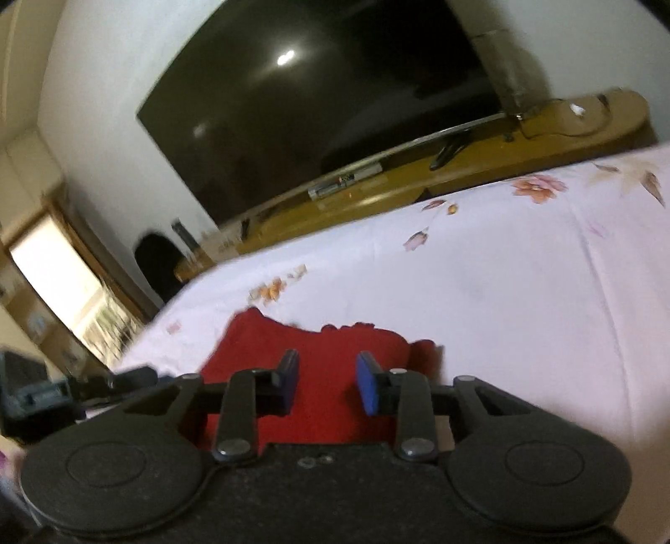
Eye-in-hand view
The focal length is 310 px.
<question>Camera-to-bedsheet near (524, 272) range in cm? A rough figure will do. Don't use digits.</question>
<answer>twenty-four centimetres</answer>
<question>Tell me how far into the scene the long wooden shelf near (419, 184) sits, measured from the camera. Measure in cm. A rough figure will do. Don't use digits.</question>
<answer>seventy-one centimetres</answer>
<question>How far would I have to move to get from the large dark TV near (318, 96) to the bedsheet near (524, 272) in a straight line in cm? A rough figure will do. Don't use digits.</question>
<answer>seventy-nine centimetres</answer>
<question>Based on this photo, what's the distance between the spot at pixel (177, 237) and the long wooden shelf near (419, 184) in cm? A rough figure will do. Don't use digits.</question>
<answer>one hundred eighty-two centimetres</answer>
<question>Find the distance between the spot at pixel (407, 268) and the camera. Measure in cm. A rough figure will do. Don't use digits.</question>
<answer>thirty-four centimetres</answer>
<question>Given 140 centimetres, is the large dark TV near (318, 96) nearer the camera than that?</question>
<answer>yes</answer>
